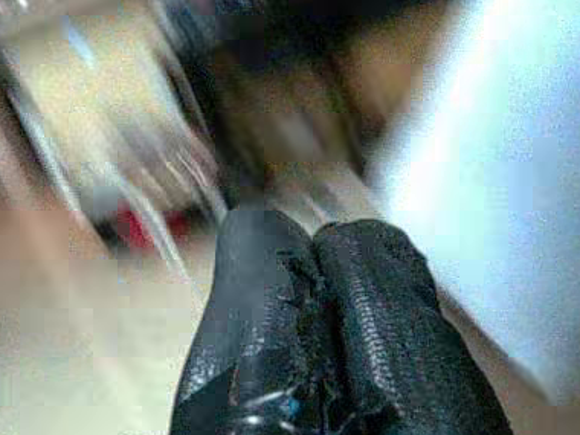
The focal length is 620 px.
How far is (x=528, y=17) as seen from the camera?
17.09 inches

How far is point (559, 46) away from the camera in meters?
0.408

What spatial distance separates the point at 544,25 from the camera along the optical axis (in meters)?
0.421

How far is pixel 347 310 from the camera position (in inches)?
2.77

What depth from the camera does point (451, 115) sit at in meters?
0.497

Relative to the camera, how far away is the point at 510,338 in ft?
1.426

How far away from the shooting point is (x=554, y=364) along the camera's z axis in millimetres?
418

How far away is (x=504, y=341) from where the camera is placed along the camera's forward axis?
1.440ft
